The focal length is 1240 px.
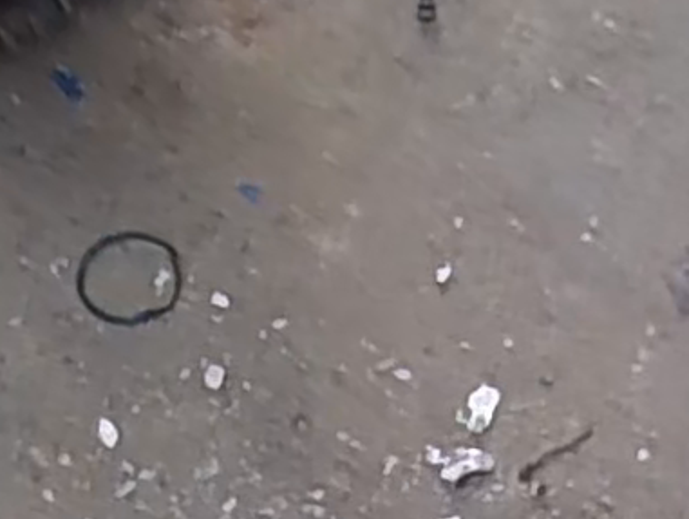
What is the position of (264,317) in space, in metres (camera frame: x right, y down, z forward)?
(-0.035, 0.025, 0.540)

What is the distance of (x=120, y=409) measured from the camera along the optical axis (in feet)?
1.752

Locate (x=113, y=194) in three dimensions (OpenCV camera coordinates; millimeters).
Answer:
(-100, -28, 537)

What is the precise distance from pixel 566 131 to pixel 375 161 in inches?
3.47

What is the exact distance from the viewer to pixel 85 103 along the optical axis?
53.6cm

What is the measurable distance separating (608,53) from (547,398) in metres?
0.158

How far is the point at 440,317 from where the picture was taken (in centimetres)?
54.9

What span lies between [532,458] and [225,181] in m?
0.183

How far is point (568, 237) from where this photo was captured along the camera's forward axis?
0.555 m

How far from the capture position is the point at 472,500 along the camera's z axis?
54.5cm

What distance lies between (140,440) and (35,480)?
0.047m

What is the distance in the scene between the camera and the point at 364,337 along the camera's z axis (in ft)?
1.786

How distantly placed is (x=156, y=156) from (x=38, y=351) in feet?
0.321

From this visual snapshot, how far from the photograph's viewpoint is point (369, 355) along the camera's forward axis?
54.4cm

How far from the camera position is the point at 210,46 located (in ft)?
1.779

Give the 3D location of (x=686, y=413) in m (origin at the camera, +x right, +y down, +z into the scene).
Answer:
(0.155, 0.070, 0.557)

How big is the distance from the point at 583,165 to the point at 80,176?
0.222 m

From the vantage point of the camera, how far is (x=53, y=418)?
0.533 m
